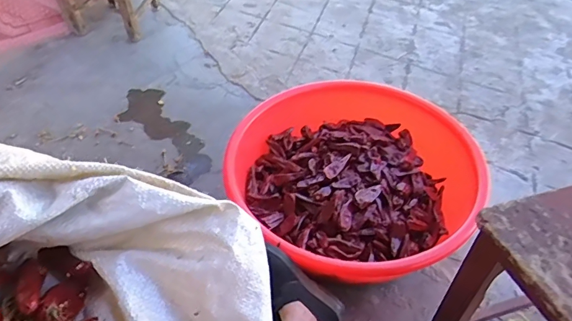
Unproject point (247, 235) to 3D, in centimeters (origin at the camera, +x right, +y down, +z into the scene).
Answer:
(-3.4, 6.8, 39.3)

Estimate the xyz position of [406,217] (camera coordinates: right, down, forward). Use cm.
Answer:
(26.2, 12.4, 95.2)

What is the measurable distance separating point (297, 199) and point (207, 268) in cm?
62.5

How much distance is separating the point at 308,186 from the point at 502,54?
2.096ft

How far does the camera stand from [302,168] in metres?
1.050

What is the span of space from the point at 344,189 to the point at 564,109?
592 mm

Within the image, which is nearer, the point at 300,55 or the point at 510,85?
the point at 510,85

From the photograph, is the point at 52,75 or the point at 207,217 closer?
the point at 207,217

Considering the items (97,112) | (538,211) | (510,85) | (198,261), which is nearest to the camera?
(198,261)

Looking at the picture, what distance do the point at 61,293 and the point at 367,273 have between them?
57.6 centimetres

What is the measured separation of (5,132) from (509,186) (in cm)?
145.9

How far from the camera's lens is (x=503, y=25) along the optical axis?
3.700 ft

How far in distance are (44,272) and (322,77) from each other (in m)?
1.094

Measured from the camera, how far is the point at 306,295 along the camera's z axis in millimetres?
850

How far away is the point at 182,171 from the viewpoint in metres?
1.274

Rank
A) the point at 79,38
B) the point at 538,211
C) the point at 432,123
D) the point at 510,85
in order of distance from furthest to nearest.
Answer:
the point at 79,38, the point at 510,85, the point at 432,123, the point at 538,211

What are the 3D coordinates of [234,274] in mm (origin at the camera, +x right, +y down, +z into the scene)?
(-45, 99, 382)

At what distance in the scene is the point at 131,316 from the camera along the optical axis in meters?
0.366

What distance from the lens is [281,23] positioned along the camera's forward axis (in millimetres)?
1529

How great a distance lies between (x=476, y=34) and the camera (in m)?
1.181

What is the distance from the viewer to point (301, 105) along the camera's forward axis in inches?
45.52

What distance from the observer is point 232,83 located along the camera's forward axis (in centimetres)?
141.9
